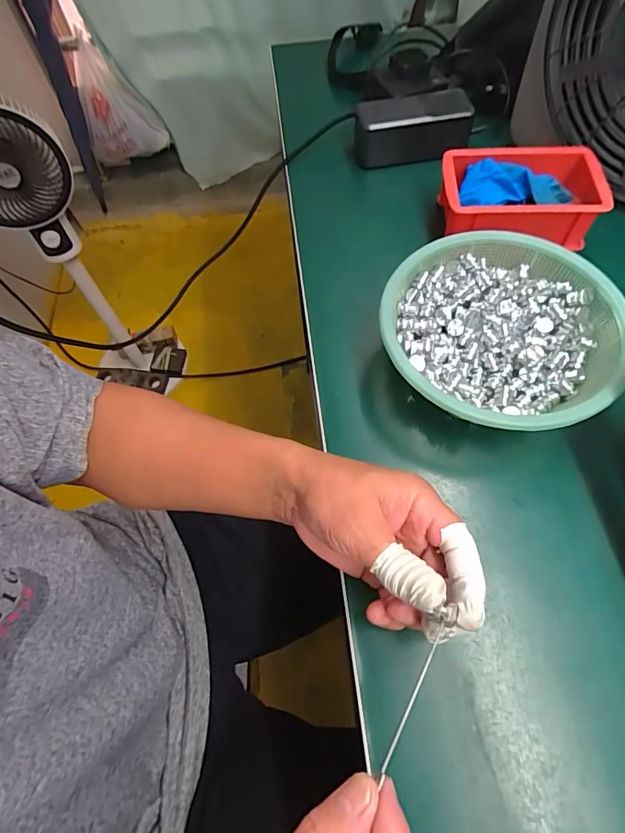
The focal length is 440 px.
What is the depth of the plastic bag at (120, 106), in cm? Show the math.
Edge pixels: (83, 38), (124, 164)
Physical size ≈ 42.3 cm
Apparent size = sqrt((124 - 83)^2 + (164 - 38)^2) = 133 px
Distance = focal length * physical size / apparent size = 440 * 42.3 / 133 = 139.9 cm
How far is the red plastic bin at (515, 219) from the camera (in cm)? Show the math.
Edge pixels: (437, 200), (614, 201)
Physical size ≈ 17.7 cm
Apparent size = sqrt((614 - 437)^2 + (201 - 200)^2) = 177 px
Distance = focal length * physical size / apparent size = 440 * 17.7 / 177 = 44.0 cm
